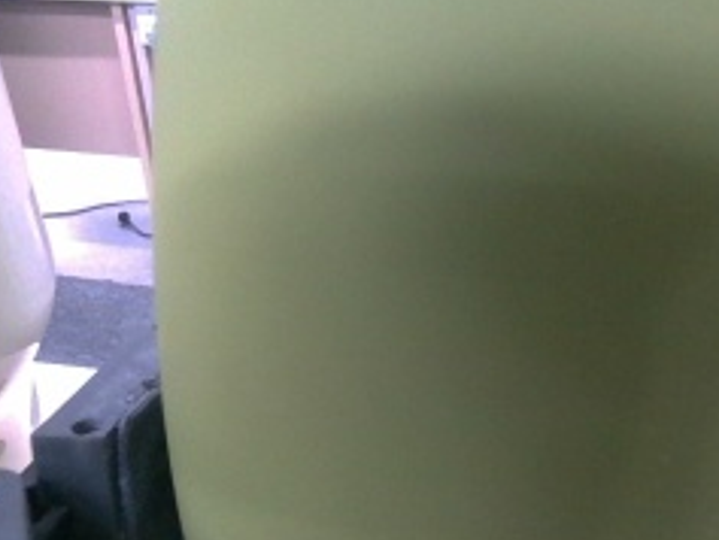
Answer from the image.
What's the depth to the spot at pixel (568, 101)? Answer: 44 mm
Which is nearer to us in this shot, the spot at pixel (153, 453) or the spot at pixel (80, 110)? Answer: The spot at pixel (153, 453)
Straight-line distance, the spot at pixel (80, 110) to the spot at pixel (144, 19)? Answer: 272 mm
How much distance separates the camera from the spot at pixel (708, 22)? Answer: 43 mm
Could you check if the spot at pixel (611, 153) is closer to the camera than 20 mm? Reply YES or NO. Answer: NO
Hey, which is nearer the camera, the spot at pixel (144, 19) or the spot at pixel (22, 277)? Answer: The spot at pixel (22, 277)
